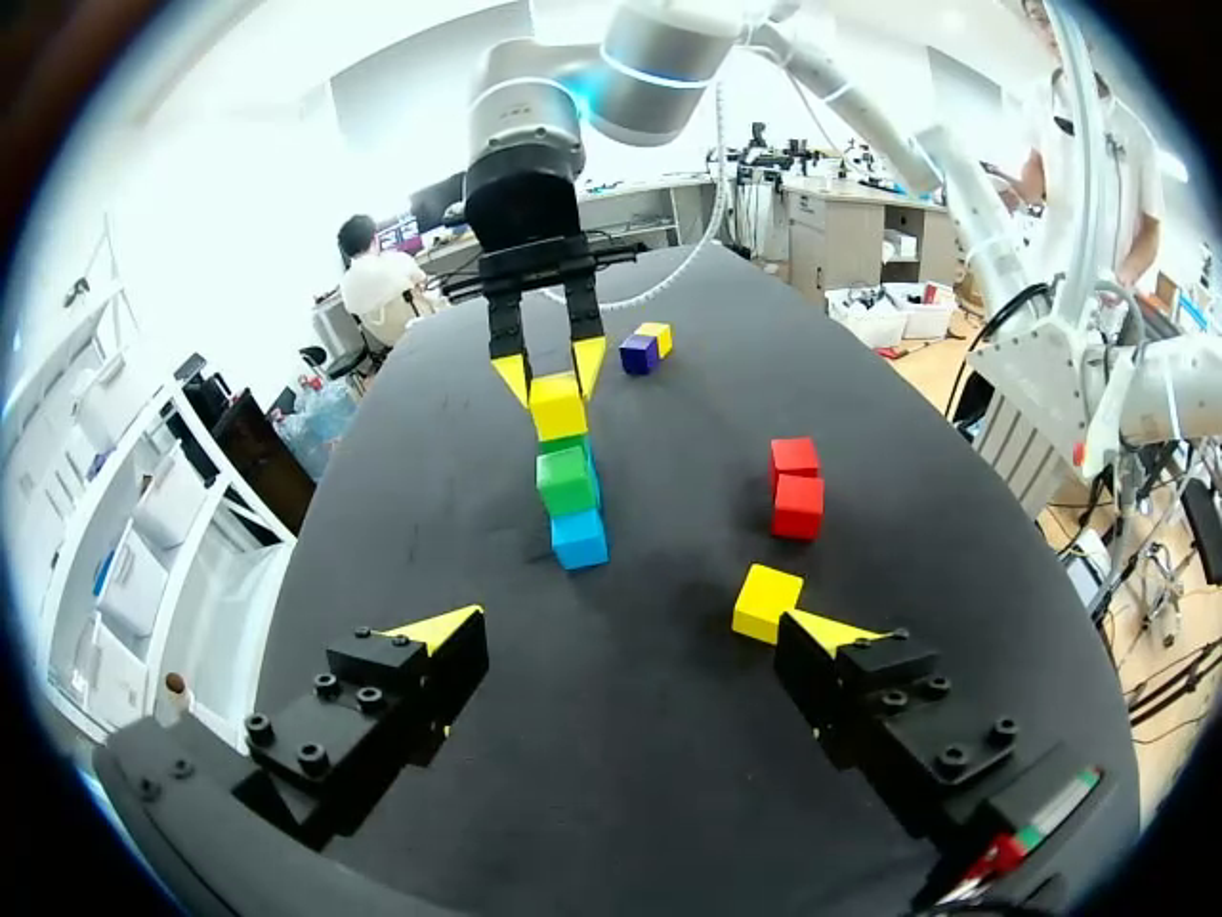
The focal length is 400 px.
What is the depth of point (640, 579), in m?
0.250
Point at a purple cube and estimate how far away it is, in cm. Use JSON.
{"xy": [638, 352], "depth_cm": 40.2}
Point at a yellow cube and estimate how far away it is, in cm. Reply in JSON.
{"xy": [770, 593], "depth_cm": 19.7}
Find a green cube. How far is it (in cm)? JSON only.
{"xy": [562, 472], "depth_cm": 24.4}
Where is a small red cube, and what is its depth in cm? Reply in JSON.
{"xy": [799, 495], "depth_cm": 23.9}
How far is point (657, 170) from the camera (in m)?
2.265
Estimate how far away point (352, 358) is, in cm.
186.3
